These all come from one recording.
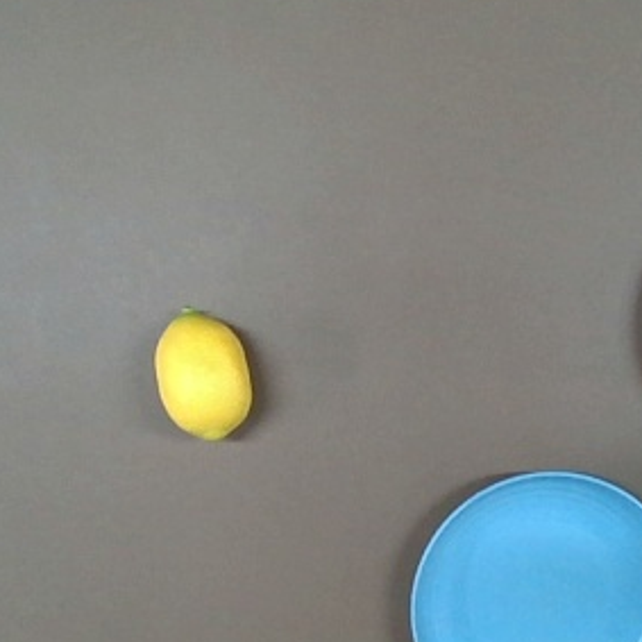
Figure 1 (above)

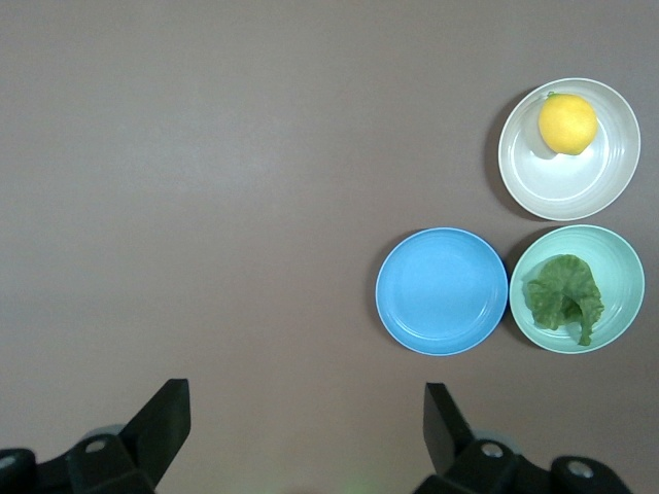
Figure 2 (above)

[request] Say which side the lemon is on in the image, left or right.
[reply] right
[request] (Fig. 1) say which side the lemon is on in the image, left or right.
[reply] left
